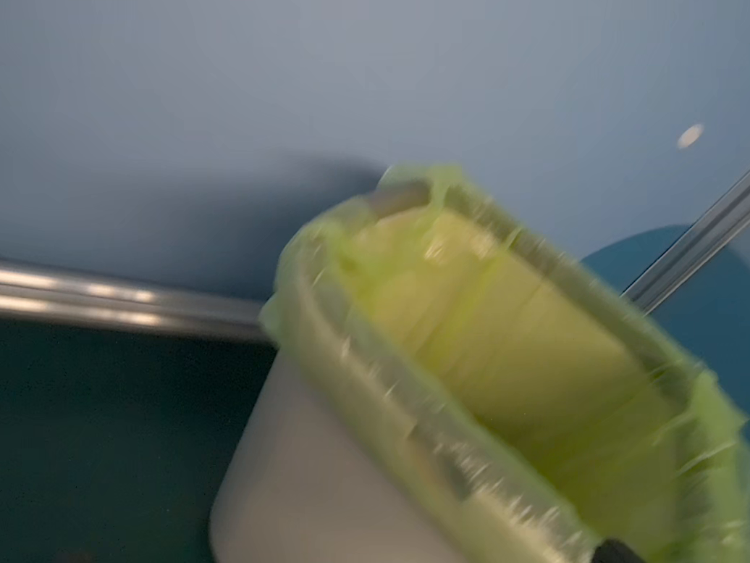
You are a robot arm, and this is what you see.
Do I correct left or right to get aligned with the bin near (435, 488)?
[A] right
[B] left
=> [A]
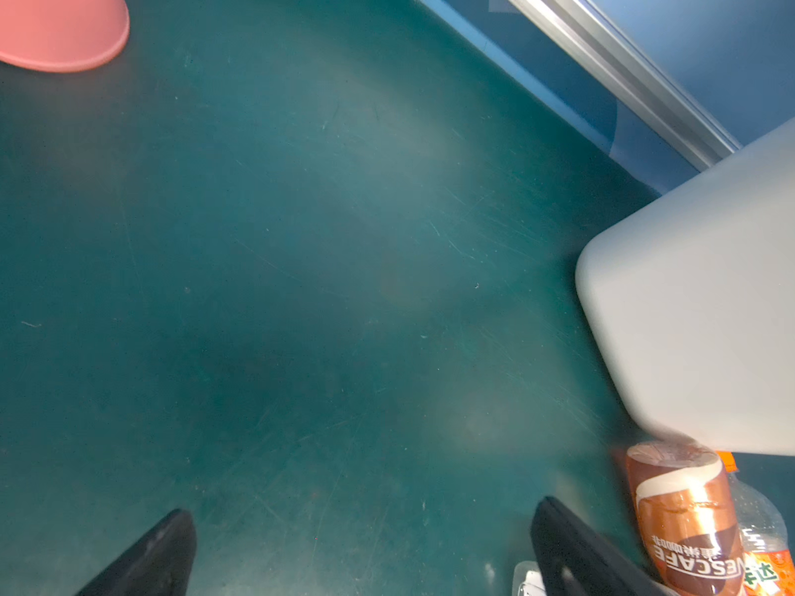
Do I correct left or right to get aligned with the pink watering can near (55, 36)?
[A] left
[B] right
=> [A]
